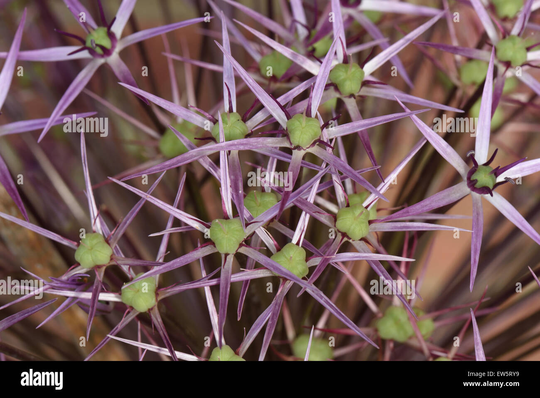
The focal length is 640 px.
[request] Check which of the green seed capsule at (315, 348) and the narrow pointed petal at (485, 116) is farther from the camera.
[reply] green seed capsule
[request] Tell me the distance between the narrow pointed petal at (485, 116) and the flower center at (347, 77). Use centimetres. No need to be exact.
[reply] 2
